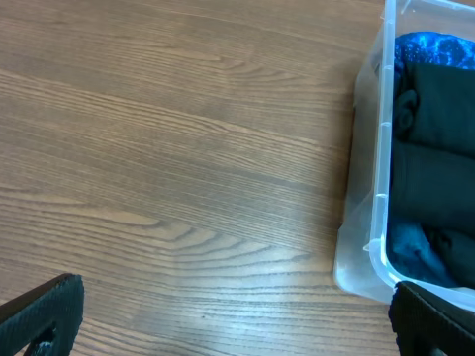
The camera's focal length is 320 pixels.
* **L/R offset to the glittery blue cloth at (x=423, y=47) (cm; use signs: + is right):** 22.5
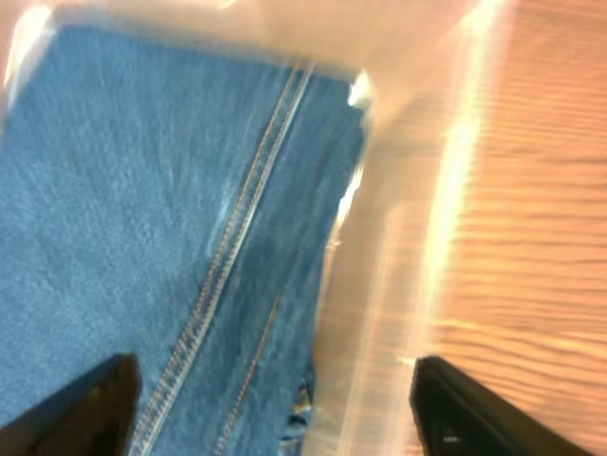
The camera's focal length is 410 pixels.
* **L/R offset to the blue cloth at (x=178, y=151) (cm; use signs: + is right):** -4.7
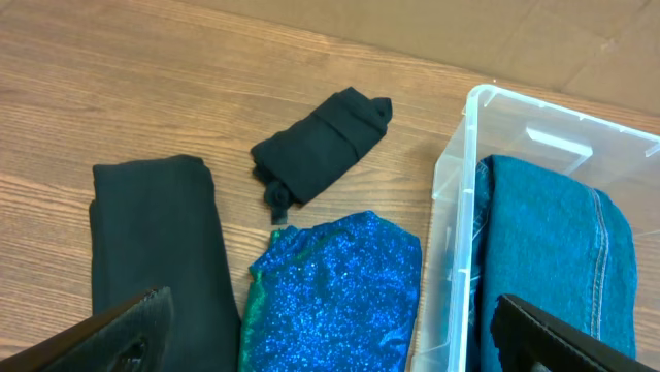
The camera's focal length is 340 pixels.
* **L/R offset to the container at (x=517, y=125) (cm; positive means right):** 23.3
